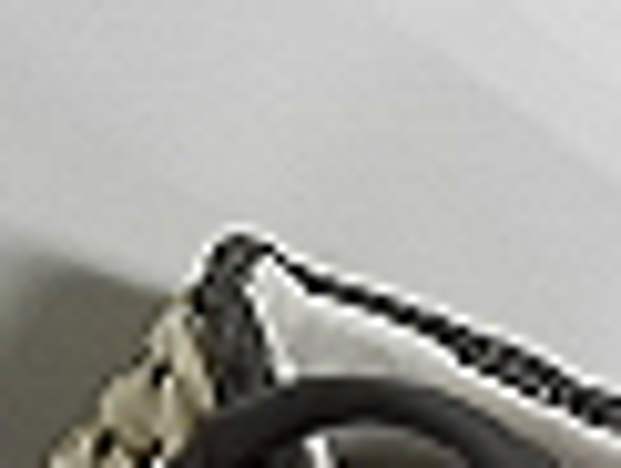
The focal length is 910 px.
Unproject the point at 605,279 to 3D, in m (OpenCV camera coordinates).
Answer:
(0.126, 0.019, 0.377)

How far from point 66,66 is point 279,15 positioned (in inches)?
2.71

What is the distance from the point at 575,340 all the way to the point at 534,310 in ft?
0.091

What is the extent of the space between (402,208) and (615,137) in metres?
0.090

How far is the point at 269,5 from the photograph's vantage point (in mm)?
304

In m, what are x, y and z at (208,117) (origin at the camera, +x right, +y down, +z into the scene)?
(-0.033, -0.038, 0.314)

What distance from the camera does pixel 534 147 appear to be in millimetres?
346

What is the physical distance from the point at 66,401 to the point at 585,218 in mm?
214

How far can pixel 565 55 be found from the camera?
1.094ft

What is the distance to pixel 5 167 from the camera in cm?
30.5

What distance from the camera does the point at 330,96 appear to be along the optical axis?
12.65 inches

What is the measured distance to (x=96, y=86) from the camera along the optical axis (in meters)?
0.301

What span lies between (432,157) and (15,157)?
0.143 m

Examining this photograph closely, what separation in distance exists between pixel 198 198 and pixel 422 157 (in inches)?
3.25

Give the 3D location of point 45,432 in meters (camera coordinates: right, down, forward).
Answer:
(-0.098, 0.075, 0.349)

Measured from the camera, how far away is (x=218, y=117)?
1.031ft

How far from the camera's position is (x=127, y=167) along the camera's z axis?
0.315m

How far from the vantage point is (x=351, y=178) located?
0.334 meters
